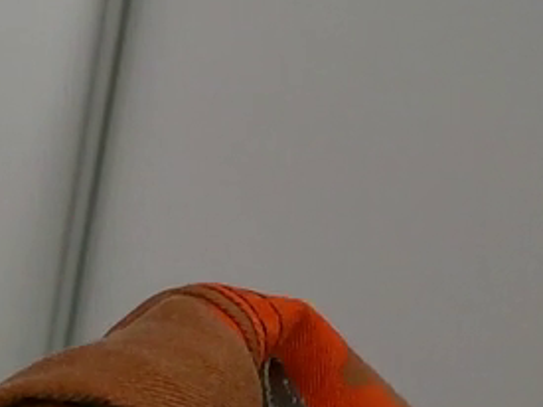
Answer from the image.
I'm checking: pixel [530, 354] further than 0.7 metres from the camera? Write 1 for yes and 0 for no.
0
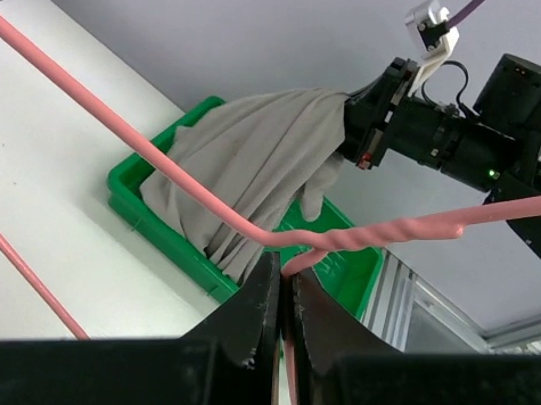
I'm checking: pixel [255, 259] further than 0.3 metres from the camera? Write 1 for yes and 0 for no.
1
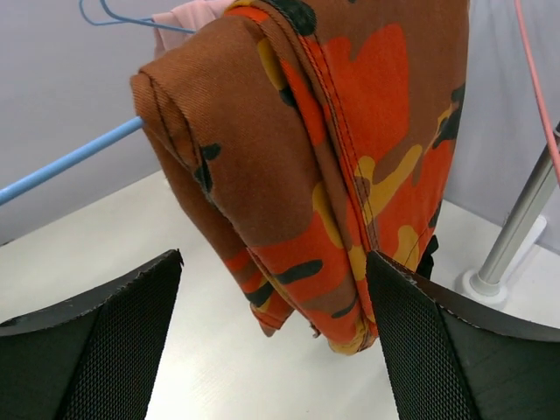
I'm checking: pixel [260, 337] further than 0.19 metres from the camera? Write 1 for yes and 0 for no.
1
